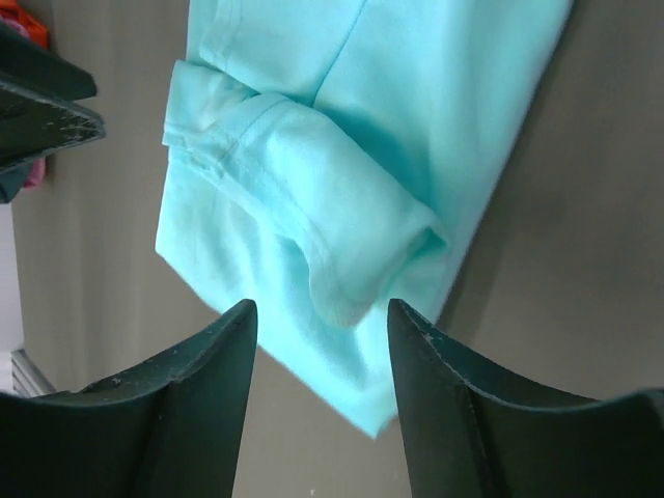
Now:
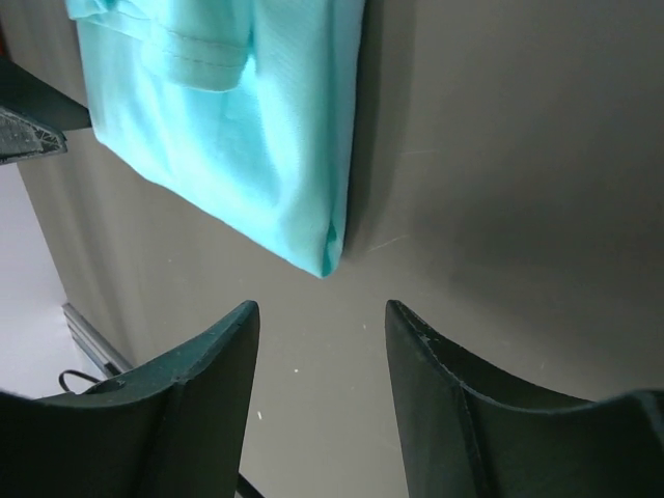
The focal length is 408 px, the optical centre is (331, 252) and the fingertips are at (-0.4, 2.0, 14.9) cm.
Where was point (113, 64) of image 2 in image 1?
[201, 209]
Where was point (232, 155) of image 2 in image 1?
[324, 336]
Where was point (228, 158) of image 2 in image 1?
[320, 338]
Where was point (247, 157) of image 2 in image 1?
[340, 340]
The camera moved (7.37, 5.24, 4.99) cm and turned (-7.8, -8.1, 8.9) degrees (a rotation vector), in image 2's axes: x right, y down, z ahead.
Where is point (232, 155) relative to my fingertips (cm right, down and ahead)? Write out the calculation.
In image 1: (324, 336)
Lens distortion: small
Corrected for the turn = (324, 336) rotated by (7.8, 8.1, -8.9) degrees = (390, 276)
Shift in x = 390 - 232 = 158 px
Pixels from centre = 390 - 331 = 59 px
Depth = (focal length · move right - pixels from centre · move ahead) / shift = (408 · 7.37 - 59 · 4.99) / 158 = (3006.96 - 294.41) / 158 = 2712.55 / 158 = 17.2 cm
Right of the camera = (x - centre x) · depth / focal length = (232 - 331) · 17.2 / 408 = -4.2 cm
Down from the camera = (y - centre y) · depth / focal length = (155 - 252) · 17.2 / 408 = -4.1 cm
Offset = (right, down, depth) - fingertips = (-4.2, -4.1, 17.2) - (-0.4, 2.0, 14.9) = (-3.8, -6.1, 2.3) cm
Between the fingers? no
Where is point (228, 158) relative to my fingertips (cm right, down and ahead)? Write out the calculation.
In image 1: (320, 338)
Lens distortion: small
Corrected for the turn = (320, 338) rotated by (7.8, 8.1, -8.9) degrees = (386, 278)
Shift in x = 386 - 228 = 158 px
Pixels from centre = 386 - 331 = 55 px
Depth = (focal length · move right - pixels from centre · move ahead) / shift = (408 · 7.37 - 55 · 4.99) / 158 = (3006.96 - 274.45) / 158 = 2732.51 / 158 = 17.3 cm
Right of the camera = (x - centre x) · depth / focal length = (228 - 331) · 17.3 / 408 = -4.4 cm
Down from the camera = (y - centre y) · depth / focal length = (158 - 252) · 17.3 / 408 = -4.0 cm
Offset = (right, down, depth) - fingertips = (-4.4, -4.0, 17.3) - (-0.4, 2.0, 14.9) = (-4.0, -6.0, 2.4) cm
Between the fingers? no
